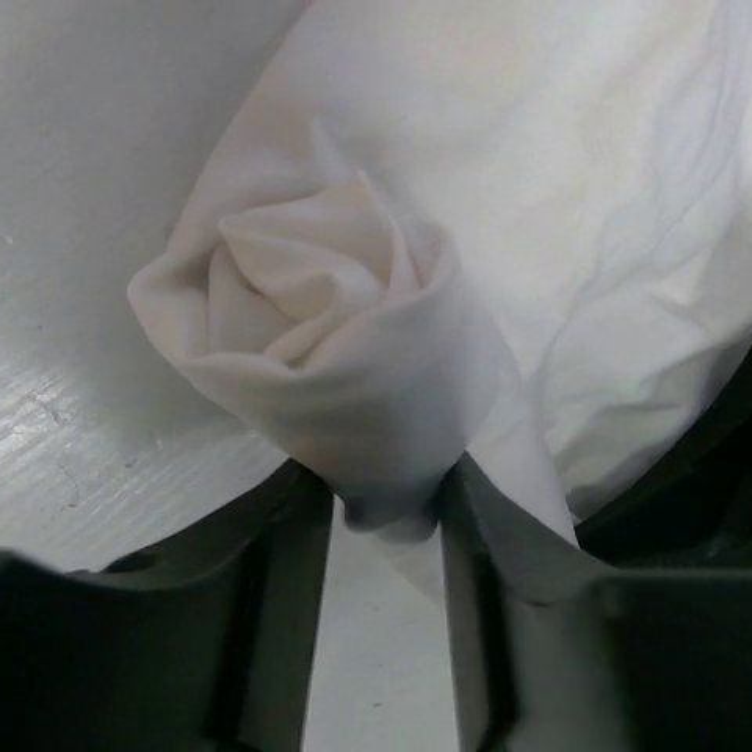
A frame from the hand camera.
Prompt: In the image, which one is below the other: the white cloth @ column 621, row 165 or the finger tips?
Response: the finger tips

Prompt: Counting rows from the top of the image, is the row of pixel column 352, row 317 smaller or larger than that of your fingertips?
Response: smaller

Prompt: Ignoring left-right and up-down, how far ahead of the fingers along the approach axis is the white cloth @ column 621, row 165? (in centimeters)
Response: 6.3 centimetres

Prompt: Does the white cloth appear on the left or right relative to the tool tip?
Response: right

